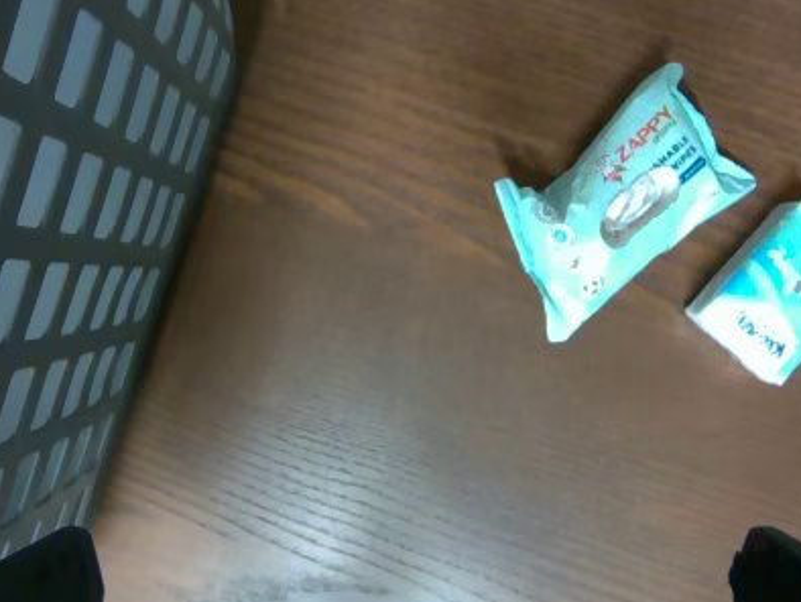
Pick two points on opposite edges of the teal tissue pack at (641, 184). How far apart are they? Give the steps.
Physical size ~ 10.4 cm
Edge pixels: (524, 265), (713, 135)
Size in pixels = sqrt((713 - 524)**2 + (265 - 135)**2) = 229 px
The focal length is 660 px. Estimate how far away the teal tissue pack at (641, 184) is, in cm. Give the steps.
Distance from the camera = focal length * physical size / size in pixels = 660 * 10.4 / 229 = 30.0 cm
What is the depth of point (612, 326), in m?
0.34
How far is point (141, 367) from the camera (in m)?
0.35
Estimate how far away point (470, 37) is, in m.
0.34
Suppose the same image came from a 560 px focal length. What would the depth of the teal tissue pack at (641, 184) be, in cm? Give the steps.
Distance from the camera = focal length * physical size / size in pixels = 560 * 10.4 / 229 = 25.4 cm
